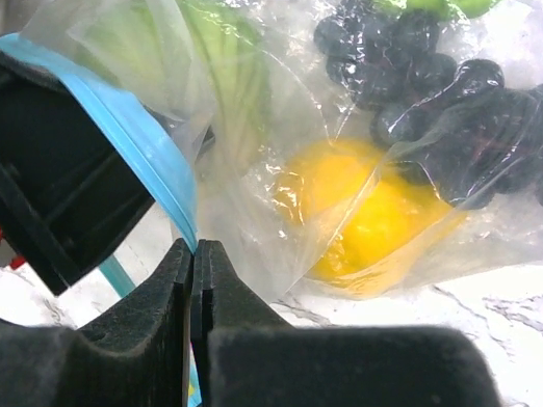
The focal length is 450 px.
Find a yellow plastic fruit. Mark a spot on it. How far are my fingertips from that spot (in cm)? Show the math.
Where the fingertips would meet: pixel (198, 248), depth ≈ 14.9 cm
Yellow plastic fruit: pixel (330, 184), depth ≈ 21.4 cm
Ahead = object depth - fingertip depth = 21.4 - 14.9 = 6.5 cm
Right of the fingertips ≈ 6.0 cm
Down from the fingertips ≈ -2.3 cm
Distance = √(ahead² + right² + down²) = √(6.5² + 6.0² + (-2.3)²) = 9.1 cm
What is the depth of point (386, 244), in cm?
20.8
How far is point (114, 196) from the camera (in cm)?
15.3
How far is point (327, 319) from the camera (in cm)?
26.5
